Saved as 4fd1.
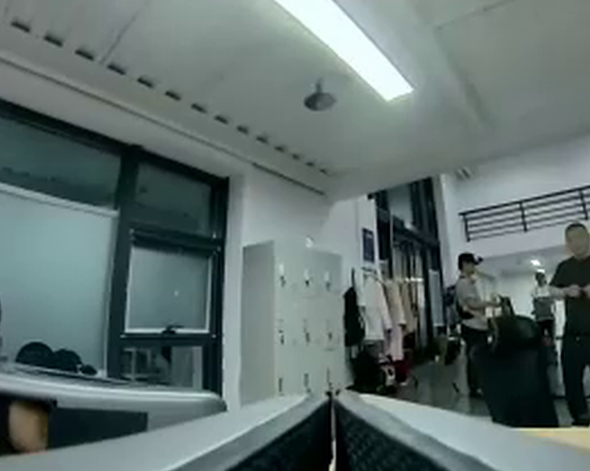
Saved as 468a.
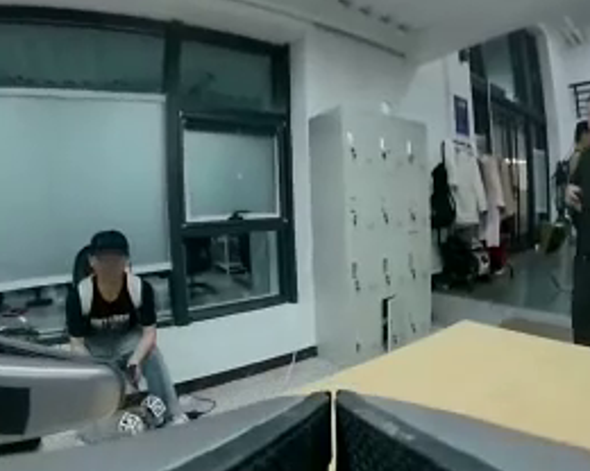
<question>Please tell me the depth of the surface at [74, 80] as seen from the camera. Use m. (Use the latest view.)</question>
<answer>Approx. 2.03 m</answer>
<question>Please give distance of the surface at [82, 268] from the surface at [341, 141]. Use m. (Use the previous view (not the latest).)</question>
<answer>Approx. 2.42 m</answer>
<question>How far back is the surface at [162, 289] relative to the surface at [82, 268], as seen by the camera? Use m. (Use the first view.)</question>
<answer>Approx. 0.40 m</answer>
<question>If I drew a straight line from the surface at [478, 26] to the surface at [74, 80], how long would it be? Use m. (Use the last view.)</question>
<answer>Approx. 3.10 m</answer>
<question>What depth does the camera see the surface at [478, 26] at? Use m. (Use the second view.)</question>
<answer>Approx. 2.33 m</answer>
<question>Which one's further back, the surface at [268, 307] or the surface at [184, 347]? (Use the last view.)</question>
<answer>The surface at [268, 307]</answer>
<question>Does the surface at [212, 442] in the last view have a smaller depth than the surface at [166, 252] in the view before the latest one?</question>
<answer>Yes</answer>
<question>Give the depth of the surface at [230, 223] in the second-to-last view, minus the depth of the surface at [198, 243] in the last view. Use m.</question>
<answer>0.62 m</answer>
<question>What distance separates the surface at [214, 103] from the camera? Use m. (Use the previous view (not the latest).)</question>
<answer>Approx. 2.60 m</answer>
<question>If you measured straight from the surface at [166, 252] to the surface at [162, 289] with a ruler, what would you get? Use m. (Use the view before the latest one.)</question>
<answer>Approx. 0.30 m</answer>
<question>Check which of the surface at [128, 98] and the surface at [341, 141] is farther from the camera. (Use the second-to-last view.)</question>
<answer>The surface at [341, 141]</answer>
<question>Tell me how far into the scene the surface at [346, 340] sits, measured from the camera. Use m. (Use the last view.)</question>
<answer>Approx. 2.26 m</answer>
